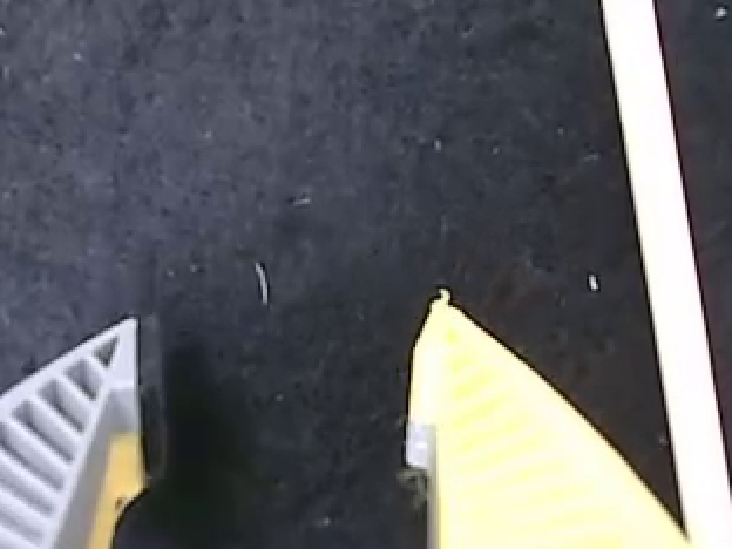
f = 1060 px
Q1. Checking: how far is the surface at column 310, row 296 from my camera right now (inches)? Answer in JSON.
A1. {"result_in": 5.4}

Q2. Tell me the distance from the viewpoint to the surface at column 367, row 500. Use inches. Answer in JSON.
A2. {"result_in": 5.4}

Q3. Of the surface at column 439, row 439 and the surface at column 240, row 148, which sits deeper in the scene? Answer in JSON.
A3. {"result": "surface at column 240, row 148"}

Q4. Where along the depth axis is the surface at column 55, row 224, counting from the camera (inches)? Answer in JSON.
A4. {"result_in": 5.2}

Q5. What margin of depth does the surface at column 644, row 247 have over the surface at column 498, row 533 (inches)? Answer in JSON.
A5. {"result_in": 1.8}

